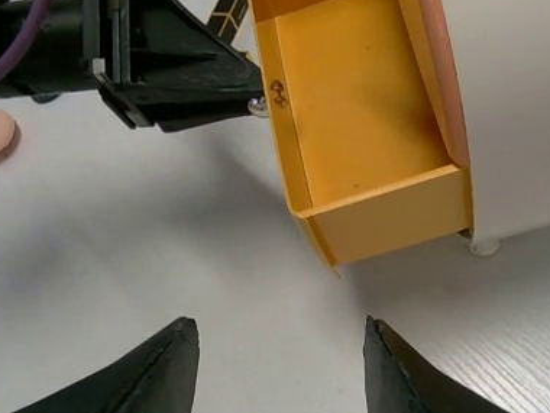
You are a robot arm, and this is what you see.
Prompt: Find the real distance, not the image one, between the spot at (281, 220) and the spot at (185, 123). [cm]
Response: around 13.1 centimetres

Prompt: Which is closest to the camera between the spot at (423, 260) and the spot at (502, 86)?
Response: the spot at (502, 86)

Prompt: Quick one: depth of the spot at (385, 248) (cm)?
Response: around 31.2 centimetres

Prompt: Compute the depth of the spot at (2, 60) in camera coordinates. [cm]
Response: around 32.9 centimetres

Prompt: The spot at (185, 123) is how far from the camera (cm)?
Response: around 38.6 centimetres

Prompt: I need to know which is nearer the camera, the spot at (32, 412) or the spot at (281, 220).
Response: the spot at (32, 412)

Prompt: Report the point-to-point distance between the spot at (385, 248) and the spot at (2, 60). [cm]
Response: around 23.6 centimetres

